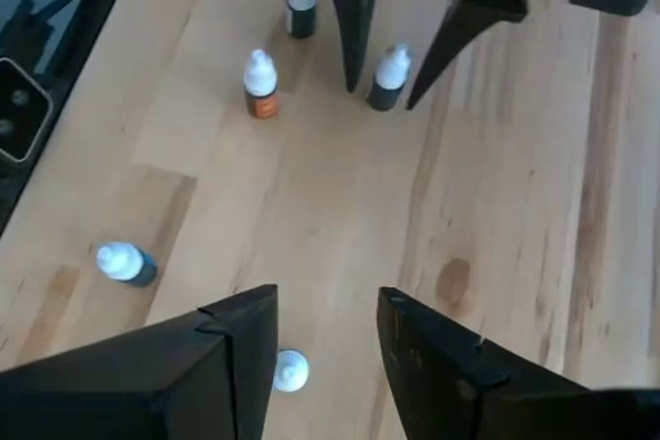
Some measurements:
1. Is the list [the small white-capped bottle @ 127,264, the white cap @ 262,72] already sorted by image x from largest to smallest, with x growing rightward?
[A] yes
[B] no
[B] no
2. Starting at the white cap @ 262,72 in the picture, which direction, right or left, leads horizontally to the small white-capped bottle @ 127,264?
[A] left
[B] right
[A] left
